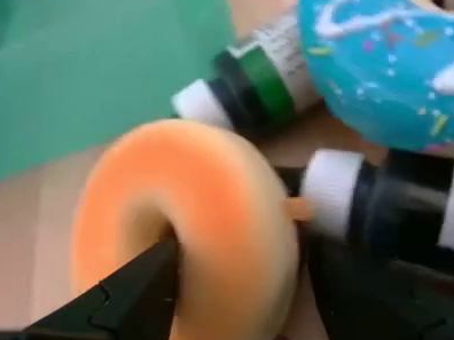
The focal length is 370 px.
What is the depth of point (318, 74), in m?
0.096
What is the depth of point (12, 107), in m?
0.154
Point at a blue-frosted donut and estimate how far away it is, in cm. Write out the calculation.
Position in the image: (429, 73)
Endpoints: (439, 9), (439, 148)
Span in pixels = 148 − 9 = 139 px
Actual span ≈ 3.1 cm
Depth = focal length × actual span / span in pixels = 370 × 3.1 / 139 = 8.3 cm
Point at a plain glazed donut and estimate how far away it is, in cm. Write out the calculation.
Position in the image: (182, 176)
Endpoints: (103, 157), (277, 333)
Span in pixels = √((277 − 103)² + (333 − 157)²) = 247 px
Actual span ≈ 7.1 cm
Depth = focal length × actual span / span in pixels = 370 × 7.1 / 247 = 10.6 cm
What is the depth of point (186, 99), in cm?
12.8
